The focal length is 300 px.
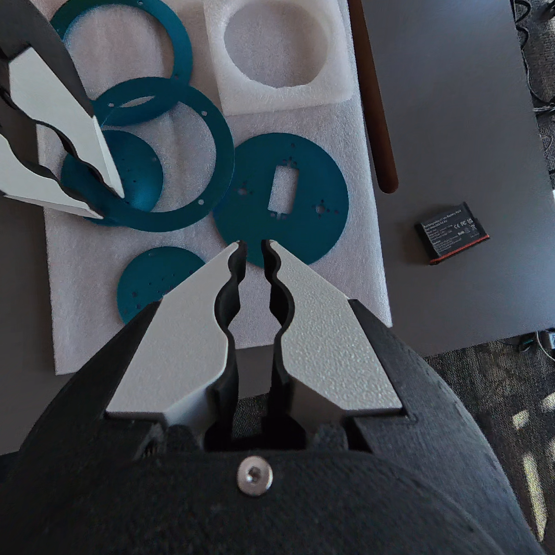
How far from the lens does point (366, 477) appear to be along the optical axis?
0.052 m

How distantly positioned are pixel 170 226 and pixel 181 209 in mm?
15

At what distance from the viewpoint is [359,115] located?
27.2 cm

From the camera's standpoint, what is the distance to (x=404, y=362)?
7.8 centimetres

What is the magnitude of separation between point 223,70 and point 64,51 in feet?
0.433

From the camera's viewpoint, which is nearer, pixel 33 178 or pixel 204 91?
pixel 33 178

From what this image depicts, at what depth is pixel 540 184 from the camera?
12.05 inches

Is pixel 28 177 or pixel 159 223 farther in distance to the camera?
pixel 159 223

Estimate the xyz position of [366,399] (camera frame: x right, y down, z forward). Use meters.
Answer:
(0.020, 0.027, 0.068)

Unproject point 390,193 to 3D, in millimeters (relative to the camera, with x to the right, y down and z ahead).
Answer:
(103, -79, 280)

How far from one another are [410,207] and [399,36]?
166mm

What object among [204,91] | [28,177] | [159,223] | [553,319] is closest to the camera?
[28,177]

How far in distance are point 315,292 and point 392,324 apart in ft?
0.655

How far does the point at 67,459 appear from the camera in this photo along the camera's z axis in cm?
5.4

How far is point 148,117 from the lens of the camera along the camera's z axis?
238mm

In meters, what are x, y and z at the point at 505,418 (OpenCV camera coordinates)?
(0.771, 0.479, 1.077)

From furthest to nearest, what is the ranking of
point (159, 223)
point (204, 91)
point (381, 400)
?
1. point (204, 91)
2. point (159, 223)
3. point (381, 400)

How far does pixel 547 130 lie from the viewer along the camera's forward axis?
1.140 metres

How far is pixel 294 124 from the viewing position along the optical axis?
26.2 cm

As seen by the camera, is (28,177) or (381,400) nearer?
(381,400)

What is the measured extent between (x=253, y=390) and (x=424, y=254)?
197mm

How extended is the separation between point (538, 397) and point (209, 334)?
4.678ft

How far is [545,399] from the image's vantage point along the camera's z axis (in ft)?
3.622
